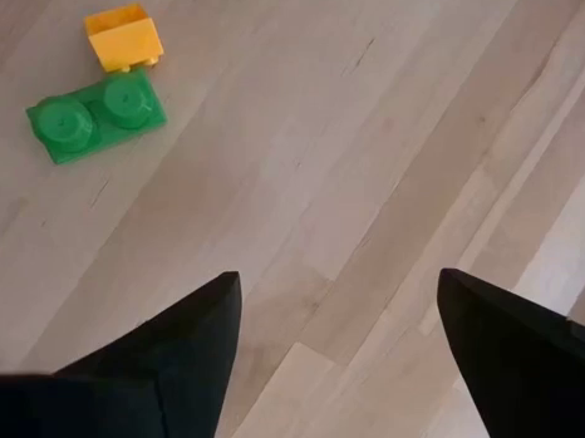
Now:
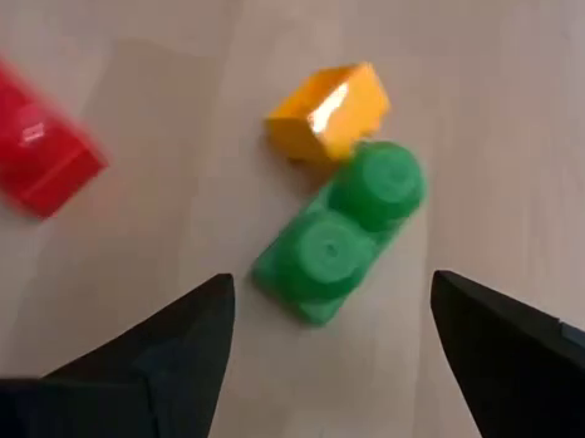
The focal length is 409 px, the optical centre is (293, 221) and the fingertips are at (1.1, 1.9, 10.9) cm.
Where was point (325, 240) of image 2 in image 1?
[61, 115]
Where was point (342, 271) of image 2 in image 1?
[64, 136]
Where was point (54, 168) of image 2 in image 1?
out of view
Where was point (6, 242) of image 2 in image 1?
out of view
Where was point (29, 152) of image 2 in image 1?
out of view
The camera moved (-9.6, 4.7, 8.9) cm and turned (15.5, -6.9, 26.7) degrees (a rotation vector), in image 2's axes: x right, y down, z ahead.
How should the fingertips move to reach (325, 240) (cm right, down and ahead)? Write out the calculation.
Match in image 1: (61, 115)
Lens distortion: small
Corrected for the turn = (61, 115) rotated by (-15.5, 6.9, -26.7) degrees = (124, 324)
Disparity in x = 124 - 325 = -201 px
Pixels from centre = 124 - 293 = -169 px
Depth = (focal length * move right - pixels from centre * move ahead) / disparity = (409 * (-9.6) - (-169) * 8.9) / (-201) = (-3926.4 - (-1504.1)) / (-201) = -2422.3 / (-201) = 12.1 cm
Right of the camera = (x - centre x) * depth / focal length = (325 - 293) * 12.1 / 409 = 0.9 cm
Down from the camera = (y - centre y) * depth / focal length = (240 - 221) * 12.1 / 409 = 0.6 cm
From the fingertips = (right, down, depth) - fingertips = (0.9, 0.6, 12.1) - (1.1, 1.9, 10.9) = (-0.2, -1.3, 1.2) cm
Would closing now pinch that exact spot? no
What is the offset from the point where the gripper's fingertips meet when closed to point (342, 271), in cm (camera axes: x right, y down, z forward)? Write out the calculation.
Match in image 1: (64, 136)
Lens distortion: small
Corrected for the turn = (64, 136) rotated by (-15.5, 6.9, -26.7) degrees = (133, 341)
Disparity in x = 133 - 342 = -209 px
Pixels from centre = 133 - 293 = -160 px
Depth = (focal length * move right - pixels from centre * move ahead) / disparity = (409 * (-9.6) - (-160) * 8.9) / (-209) = (-3926.4 - (-1424)) / (-209) = -2502.4 / (-209) = 12.0 cm
Right of the camera = (x - centre x) * depth / focal length = (342 - 293) * 12.0 / 409 = 1.4 cm
Down from the camera = (y - centre y) * depth / focal length = (271 - 221) * 12.0 / 409 = 1.5 cm
From the fingertips = (right, down, depth) - fingertips = (1.4, 1.5, 12.0) - (1.1, 1.9, 10.9) = (0.3, -0.4, 1.1) cm
Would closing now pinch that exact spot? maybe
